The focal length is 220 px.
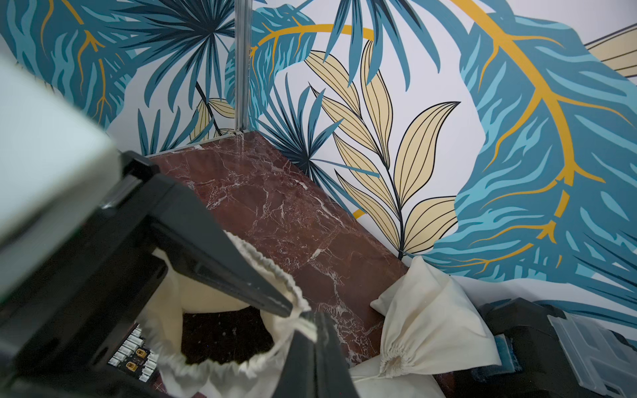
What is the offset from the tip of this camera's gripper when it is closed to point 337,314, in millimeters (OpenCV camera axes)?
(47, 165, 338)

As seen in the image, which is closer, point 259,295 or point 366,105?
point 259,295

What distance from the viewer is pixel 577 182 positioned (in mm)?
326

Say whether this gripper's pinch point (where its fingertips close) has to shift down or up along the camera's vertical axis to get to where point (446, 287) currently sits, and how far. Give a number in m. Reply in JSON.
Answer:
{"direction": "down", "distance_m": 0.090}

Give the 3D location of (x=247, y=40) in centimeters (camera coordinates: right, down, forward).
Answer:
(-19.0, -42.0, 64.7)

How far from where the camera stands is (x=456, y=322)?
32.6 cm

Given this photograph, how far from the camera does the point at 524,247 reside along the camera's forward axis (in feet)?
1.296

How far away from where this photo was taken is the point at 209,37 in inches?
23.48

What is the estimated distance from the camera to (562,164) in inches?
12.97

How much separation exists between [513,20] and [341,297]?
19.64 inches

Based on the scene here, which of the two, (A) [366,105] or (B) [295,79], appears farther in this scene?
(B) [295,79]

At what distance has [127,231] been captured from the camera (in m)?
0.087

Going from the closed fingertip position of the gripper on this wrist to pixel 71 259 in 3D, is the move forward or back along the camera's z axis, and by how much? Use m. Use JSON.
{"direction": "back", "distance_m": 0.019}

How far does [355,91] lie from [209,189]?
1.360 ft

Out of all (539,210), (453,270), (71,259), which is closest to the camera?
(71,259)

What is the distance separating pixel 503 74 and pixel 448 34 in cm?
10.3

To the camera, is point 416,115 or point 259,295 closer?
point 259,295

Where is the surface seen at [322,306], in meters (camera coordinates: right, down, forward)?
(0.018, 0.202, 0.435)

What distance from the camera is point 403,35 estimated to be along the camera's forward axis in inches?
15.77

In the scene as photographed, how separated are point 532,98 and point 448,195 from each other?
0.611 ft

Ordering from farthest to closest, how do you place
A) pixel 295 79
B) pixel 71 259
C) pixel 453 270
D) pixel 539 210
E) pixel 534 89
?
pixel 295 79 > pixel 453 270 > pixel 539 210 > pixel 534 89 > pixel 71 259

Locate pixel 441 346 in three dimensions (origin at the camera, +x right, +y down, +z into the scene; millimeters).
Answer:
(178, 196, 311)

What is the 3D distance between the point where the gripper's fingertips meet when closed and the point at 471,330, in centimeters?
34.4

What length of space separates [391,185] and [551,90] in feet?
0.922

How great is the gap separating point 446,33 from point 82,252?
19.28 inches

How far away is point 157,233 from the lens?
0.100 meters

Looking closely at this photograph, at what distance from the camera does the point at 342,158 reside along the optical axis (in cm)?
58.2
